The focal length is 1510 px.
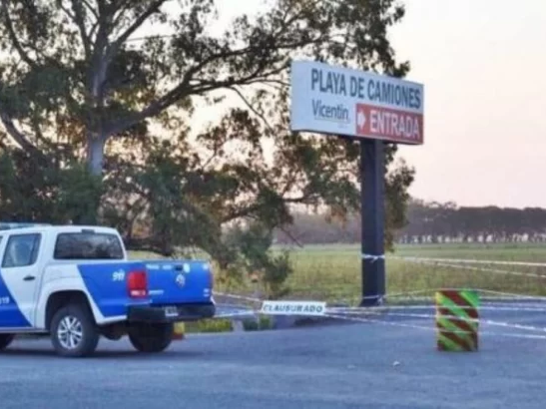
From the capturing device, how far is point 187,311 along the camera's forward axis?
20.8m

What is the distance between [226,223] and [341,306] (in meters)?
6.57

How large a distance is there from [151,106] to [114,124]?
137 centimetres

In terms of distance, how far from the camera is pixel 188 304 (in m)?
20.8

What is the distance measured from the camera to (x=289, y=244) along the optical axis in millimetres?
41075

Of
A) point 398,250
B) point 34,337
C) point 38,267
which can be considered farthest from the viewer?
point 398,250

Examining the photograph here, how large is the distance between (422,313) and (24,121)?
11.2 metres

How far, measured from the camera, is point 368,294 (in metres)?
33.4

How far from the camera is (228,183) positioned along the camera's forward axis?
4033cm

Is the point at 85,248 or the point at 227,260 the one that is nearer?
the point at 85,248

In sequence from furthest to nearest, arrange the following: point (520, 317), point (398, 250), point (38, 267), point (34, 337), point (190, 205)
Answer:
point (398, 250) > point (190, 205) > point (520, 317) > point (34, 337) > point (38, 267)

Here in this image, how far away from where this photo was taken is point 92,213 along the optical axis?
35844 millimetres

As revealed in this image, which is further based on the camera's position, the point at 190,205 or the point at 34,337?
the point at 190,205

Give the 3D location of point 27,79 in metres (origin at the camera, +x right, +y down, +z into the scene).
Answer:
(-6.05, -3.09, 37.04)

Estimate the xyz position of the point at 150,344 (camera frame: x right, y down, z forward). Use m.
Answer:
(-1.77, 2.02, 21.73)

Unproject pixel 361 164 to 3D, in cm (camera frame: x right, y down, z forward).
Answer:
(203, -92, 3447)

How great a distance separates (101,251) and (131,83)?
61.8 ft

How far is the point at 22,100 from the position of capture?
36161 mm

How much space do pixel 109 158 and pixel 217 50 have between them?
161 inches

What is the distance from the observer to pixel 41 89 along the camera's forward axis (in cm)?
3648

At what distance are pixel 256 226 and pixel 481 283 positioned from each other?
15951 millimetres

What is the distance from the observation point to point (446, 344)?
21212mm

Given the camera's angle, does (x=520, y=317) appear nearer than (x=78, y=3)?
Yes
